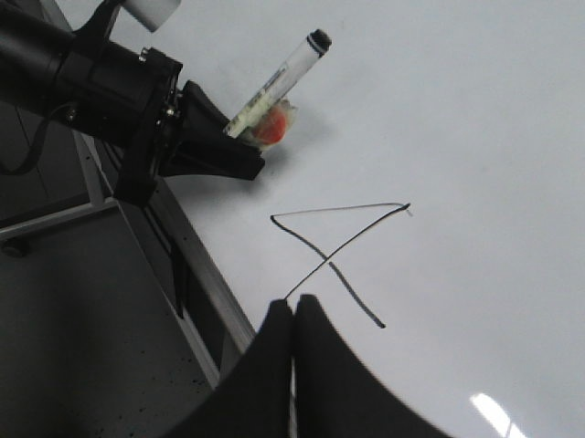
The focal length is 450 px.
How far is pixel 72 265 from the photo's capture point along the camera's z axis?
1.25 metres

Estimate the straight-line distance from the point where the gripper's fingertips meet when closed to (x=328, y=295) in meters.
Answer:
0.22

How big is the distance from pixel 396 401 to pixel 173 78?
27.0 cm

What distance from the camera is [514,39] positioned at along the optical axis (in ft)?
1.02

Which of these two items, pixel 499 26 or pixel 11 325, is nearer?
pixel 499 26

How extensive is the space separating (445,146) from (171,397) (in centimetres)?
99.0

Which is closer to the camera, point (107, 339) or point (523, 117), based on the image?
point (523, 117)

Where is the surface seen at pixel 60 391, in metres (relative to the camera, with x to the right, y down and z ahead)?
(-0.567, 0.440, 1.087)

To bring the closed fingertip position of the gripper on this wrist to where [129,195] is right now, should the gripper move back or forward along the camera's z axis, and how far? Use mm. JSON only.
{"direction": "forward", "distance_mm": 156}

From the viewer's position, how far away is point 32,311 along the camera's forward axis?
3.916 ft

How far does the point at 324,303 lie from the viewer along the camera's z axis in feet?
1.10

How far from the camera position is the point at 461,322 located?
0.29 metres

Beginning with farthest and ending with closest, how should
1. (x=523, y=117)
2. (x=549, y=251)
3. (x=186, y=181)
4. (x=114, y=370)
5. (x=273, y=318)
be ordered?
1. (x=114, y=370)
2. (x=186, y=181)
3. (x=523, y=117)
4. (x=549, y=251)
5. (x=273, y=318)

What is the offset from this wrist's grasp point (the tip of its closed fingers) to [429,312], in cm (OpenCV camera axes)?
(8.7, 3.7, 18.0)

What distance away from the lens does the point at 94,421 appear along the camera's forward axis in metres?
1.05

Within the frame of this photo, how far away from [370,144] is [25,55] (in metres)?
0.23

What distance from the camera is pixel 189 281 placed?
42.4cm

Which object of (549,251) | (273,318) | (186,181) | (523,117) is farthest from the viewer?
(186,181)

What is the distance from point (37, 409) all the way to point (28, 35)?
109.1 cm

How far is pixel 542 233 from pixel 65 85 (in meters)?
0.30

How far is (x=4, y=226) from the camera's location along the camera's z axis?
1211mm

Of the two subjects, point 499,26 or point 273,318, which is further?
point 499,26

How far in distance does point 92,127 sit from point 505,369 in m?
0.30

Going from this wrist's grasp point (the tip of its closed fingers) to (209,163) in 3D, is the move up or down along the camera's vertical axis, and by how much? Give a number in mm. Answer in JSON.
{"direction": "up", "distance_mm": 64}

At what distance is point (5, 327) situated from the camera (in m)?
1.18

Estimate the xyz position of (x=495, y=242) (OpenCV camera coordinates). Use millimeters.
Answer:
(128, 21, 288)

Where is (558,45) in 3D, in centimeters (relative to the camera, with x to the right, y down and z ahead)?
(17.4, -10.9, 29.8)
